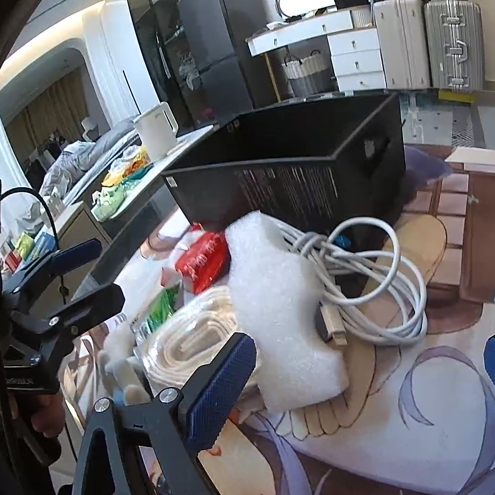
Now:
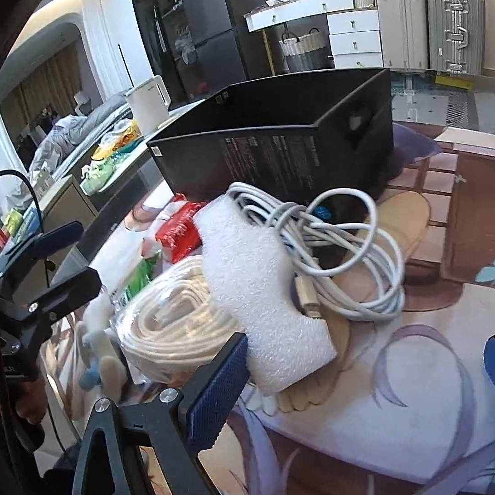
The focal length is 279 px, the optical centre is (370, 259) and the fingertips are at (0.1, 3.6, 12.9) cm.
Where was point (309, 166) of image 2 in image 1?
[328, 196]
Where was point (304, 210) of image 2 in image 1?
[326, 240]
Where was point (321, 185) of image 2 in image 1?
[340, 214]
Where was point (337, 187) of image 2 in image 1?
[357, 216]
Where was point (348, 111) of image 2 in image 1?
[363, 140]
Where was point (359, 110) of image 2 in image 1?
[372, 138]
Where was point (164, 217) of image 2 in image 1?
[182, 247]
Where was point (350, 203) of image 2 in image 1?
[369, 231]
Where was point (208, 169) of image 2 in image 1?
[225, 199]
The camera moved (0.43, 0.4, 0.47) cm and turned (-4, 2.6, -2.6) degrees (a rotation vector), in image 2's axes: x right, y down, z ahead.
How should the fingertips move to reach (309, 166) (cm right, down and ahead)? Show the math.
Match in image 1: (328, 196)
Lens distortion: small
With the camera's turn undone = (328, 196) rotated by (4, -2.6, 2.6) degrees = (317, 172)
Disparity in x = 317 − 309 = 8 px, too small to triangulate
Depth ≈ 13.5 cm
Right of the camera ≈ -3.1 cm
Down from the camera ≈ -4.7 cm
Offset = (right, down, depth) − fingertips = (-3.1, -4.7, 13.5) − (0.1, 3.6, 12.9) = (-3.2, -8.3, 0.6) cm
Would closing now pinch that exact spot? no
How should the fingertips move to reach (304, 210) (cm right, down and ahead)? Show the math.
Match in image 1: (326, 240)
Lens distortion: small
With the camera's turn undone = (326, 240) rotated by (4, -2.6, 2.6) degrees = (314, 218)
Disparity in x = 314 − 304 = 10 px
Pixels from centre = 314 − 370 = -56 px
Depth = (focal length × move right − pixels from centre × move ahead) / disparity = (279 × 0.43 − (-56) × 0.47) / 10 = (119.97 − (-26.32)) / 10 = 146.29 / 10 = 14.6 cm
Right of the camera ≈ -3.6 cm
Down from the camera ≈ -2.6 cm
Offset = (right, down, depth) − fingertips = (-3.6, -2.6, 14.6) − (0.1, 3.6, 12.9) = (-3.7, -6.2, 1.7) cm
Would closing now pinch that exact spot? no
